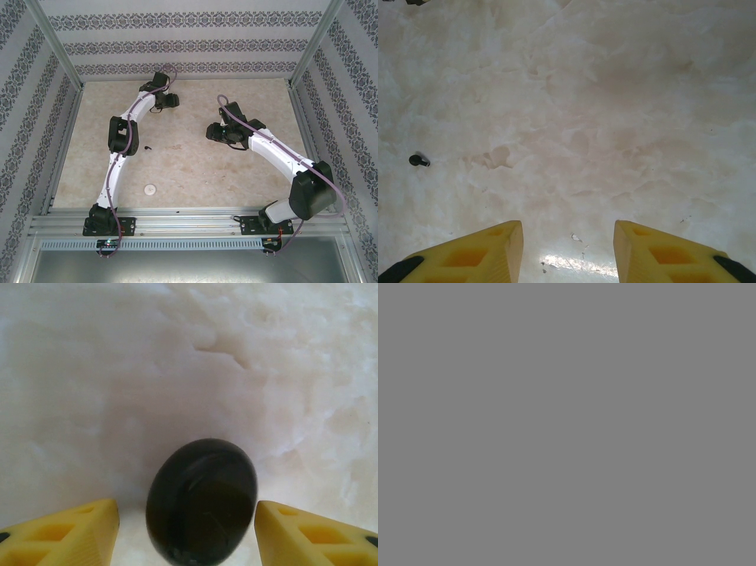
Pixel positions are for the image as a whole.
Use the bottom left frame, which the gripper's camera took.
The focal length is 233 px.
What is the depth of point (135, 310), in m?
0.096
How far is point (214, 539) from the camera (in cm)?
8.3
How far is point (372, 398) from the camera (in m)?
0.137
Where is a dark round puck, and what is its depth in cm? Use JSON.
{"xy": [202, 503], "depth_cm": 7.9}
